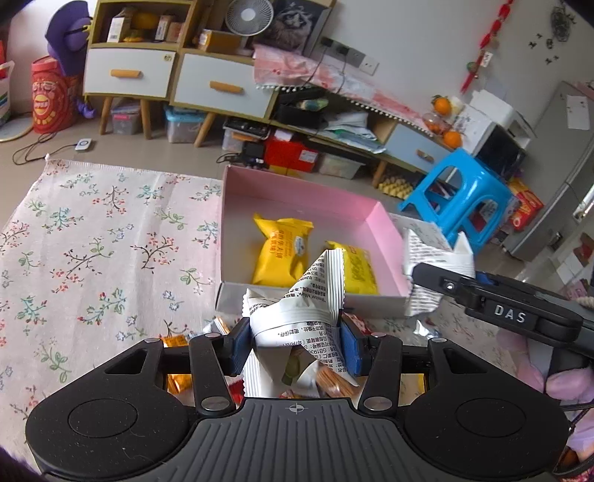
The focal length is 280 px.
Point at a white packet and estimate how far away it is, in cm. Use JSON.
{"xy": [304, 318], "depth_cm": 12.1}
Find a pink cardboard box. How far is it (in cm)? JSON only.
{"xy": [343, 216], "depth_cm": 43.8}
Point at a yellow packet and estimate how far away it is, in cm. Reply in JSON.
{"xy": [281, 263], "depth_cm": 26.7}
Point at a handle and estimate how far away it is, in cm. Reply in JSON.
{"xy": [219, 86], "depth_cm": 81.9}
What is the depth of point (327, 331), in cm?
12.3
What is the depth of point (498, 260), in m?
1.540
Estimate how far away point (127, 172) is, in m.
0.328
